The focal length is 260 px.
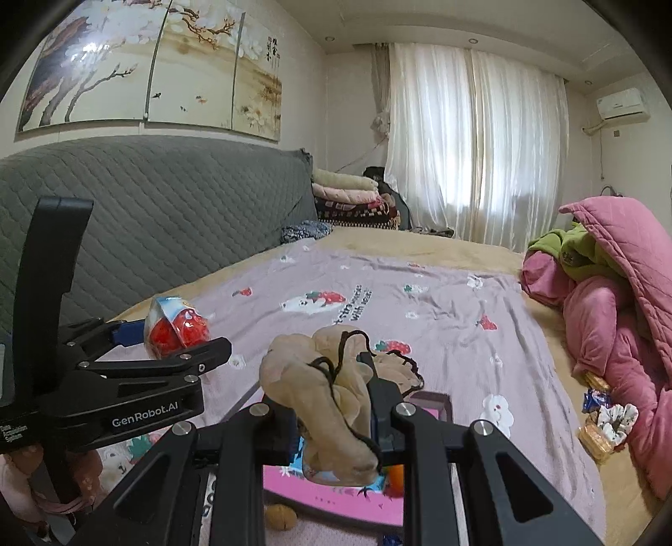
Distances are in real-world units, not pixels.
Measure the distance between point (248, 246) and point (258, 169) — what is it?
451mm

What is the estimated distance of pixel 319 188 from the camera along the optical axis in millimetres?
1892

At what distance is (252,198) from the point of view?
3.967ft

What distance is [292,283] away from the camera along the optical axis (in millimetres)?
811

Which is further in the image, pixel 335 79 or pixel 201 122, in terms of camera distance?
pixel 335 79

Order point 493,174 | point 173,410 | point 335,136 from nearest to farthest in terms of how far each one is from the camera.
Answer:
point 173,410
point 493,174
point 335,136

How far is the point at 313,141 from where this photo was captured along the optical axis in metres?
2.28

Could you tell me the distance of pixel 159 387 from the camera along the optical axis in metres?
0.09

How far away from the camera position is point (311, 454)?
78mm

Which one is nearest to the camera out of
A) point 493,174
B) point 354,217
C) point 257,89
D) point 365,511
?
point 365,511

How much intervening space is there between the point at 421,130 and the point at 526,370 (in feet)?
8.69

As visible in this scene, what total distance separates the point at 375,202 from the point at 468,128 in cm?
150.6

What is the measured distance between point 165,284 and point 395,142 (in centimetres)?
254.5

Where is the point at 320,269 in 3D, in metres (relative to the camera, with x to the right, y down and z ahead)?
(-0.048, -0.088, 0.929)

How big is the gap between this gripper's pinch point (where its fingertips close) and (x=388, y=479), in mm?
231

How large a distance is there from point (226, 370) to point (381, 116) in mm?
2855

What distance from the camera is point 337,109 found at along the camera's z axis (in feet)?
7.93

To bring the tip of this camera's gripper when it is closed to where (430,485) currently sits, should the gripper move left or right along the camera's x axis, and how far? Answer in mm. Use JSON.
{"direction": "right", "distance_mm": 22}

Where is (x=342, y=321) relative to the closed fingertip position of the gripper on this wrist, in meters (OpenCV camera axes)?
(0.021, 0.032, 0.491)

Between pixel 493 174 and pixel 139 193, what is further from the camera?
pixel 493 174

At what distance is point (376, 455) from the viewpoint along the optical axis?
0.07 m

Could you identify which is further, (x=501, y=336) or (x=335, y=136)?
(x=335, y=136)

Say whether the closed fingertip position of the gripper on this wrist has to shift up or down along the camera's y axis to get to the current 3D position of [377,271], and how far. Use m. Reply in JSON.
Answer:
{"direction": "up", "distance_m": 0.118}

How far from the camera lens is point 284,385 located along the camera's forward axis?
9.0 centimetres

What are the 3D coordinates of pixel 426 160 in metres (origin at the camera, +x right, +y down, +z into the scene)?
(0.969, -1.394, 2.320)

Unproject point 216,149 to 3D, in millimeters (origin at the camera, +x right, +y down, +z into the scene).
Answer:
(-538, -660, 959)

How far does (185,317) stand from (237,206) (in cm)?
110.4
